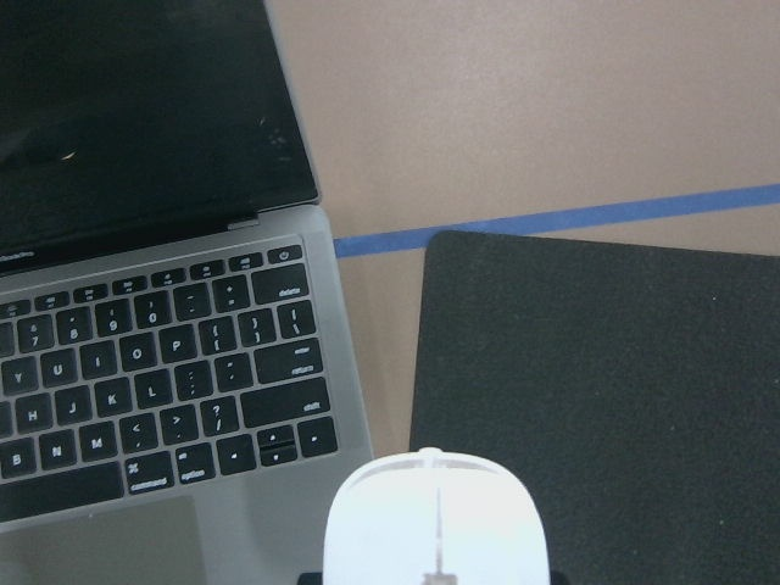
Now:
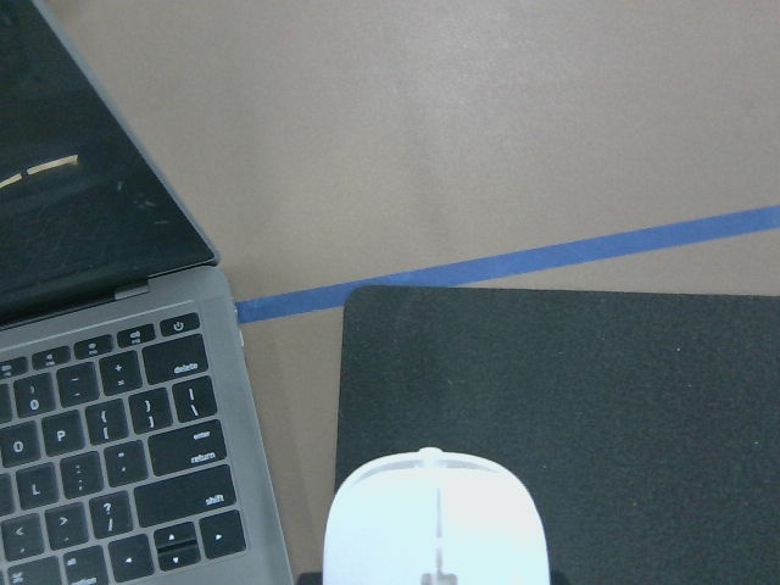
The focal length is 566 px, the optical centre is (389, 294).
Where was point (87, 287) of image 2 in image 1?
[205, 216]
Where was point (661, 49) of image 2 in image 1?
[708, 42]
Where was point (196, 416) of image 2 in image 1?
[298, 334]
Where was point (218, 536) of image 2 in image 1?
[314, 438]
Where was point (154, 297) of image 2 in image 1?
[262, 230]
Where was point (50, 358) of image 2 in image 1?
[168, 278]
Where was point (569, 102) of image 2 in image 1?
[628, 83]
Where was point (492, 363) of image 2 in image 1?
[554, 303]
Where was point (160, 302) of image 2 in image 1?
[268, 234]
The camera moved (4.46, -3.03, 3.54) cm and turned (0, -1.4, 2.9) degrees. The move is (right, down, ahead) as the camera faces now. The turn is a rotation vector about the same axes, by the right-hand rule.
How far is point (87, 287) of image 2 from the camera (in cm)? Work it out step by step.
In image 1: (205, 216)
Lens distortion: small
With the camera's turn undone = (205, 216) rotated by (0, 1.4, -2.9) degrees = (217, 226)
Disparity in x = 217 - 87 = 130 px
Pixels from centre = 217 - 389 = -172 px
Depth = (focal length · move right - pixels from centre · move ahead) / disparity = (566 · 4.46 - (-172) · 3.54) / 130 = (2524.36 - (-608.88)) / 130 = 3133.24 / 130 = 24.1 cm
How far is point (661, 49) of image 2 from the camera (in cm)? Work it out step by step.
In image 1: (708, 42)
Lens distortion: small
With the camera's turn undone = (708, 42) rotated by (0, 1.4, -2.9) degrees = (713, 22)
Disparity in x = 713 - 661 = 52 px
Pixels from centre = 713 - 389 = 324 px
Depth = (focal length · move right - pixels from centre · move ahead) / disparity = (566 · 4.46 - 324 · 3.54) / 52 = (2524.36 - 1146.96) / 52 = 1377.4 / 52 = 26.5 cm
